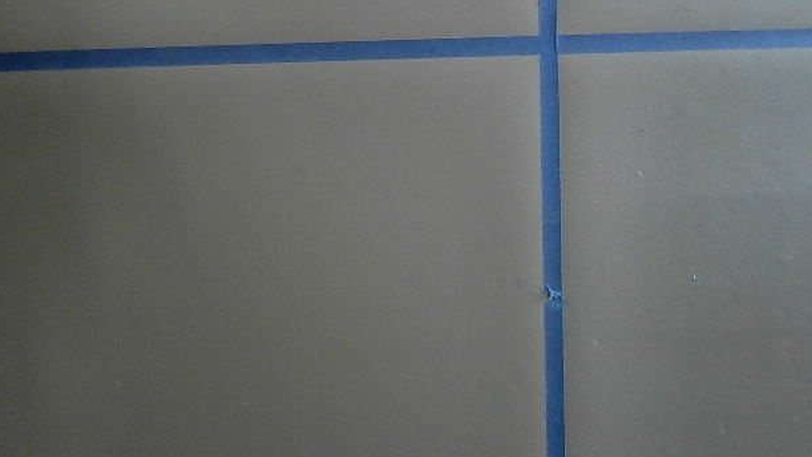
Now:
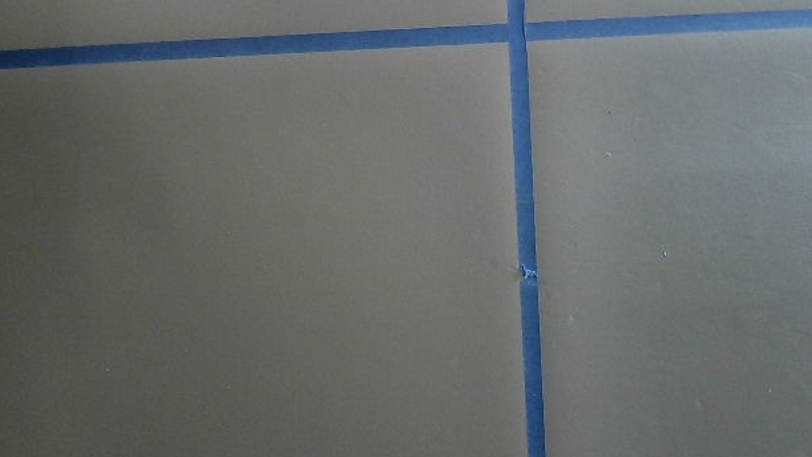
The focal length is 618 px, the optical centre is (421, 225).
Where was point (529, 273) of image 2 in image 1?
[554, 294]
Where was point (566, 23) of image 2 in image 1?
[600, 36]
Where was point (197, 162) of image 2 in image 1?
[212, 173]
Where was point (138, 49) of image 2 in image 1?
[153, 54]
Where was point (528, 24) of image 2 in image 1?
[560, 37]
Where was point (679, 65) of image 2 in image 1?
[716, 83]
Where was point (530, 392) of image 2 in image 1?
[552, 416]
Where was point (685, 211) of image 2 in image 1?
[716, 234]
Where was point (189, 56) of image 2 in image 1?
[206, 62]
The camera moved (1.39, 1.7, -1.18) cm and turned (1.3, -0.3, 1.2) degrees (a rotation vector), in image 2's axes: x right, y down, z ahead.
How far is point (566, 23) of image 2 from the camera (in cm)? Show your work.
In image 1: (600, 36)
Lens distortion: small
With the camera's turn undone = (600, 36) rotated by (-1.3, 0.3, -1.2) degrees = (598, 47)
Parallax in x = 598 - 566 = 32 px
Pixels from centre = 598 - 421 = 177 px
Depth = (focal length * move right - pixels from centre * move ahead) / parallax = (618 * 1.39 - 177 * (-1.18)) / 32 = (859.02 - (-208.86)) / 32 = 1067.88 / 32 = 33.4 cm
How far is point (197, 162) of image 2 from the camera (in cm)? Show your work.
In image 1: (212, 173)
Lens distortion: small
With the camera's turn undone = (212, 173) rotated by (-1.3, 0.3, -1.2) degrees = (215, 192)
Parallax in y = 192 - 162 = 30 px
Pixels from centre = 192 - 225 = -33 px
Depth = (focal length * move down - pixels from centre * move ahead) / parallax = (618 * 1.7 - (-33) * (-1.18)) / 30 = (1050.6 - 38.94) / 30 = 1011.66 / 30 = 33.7 cm
